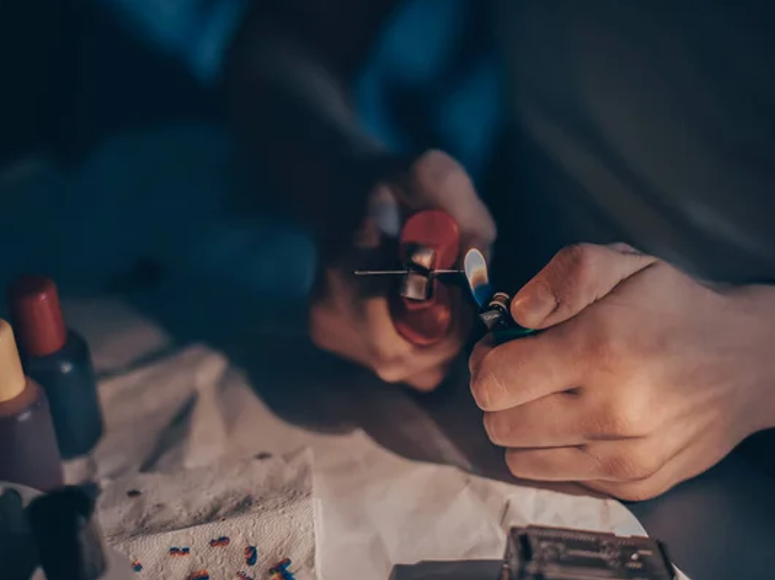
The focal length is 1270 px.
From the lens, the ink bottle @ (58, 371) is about 48 cm away.
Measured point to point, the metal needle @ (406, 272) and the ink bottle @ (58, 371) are 14 cm apart.
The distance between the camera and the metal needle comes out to 46 cm.
